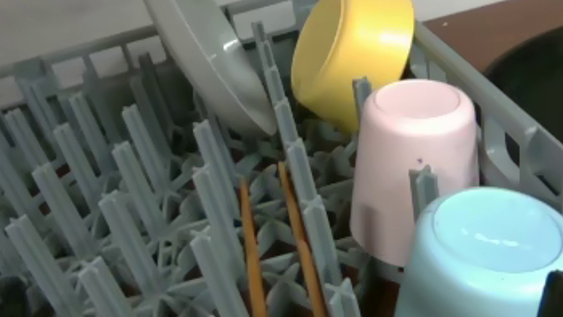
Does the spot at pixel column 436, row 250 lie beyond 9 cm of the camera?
Yes
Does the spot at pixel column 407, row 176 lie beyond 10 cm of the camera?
Yes
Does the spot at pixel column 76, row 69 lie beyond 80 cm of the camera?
No
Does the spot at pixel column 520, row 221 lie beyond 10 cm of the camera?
Yes
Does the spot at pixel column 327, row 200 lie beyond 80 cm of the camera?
No
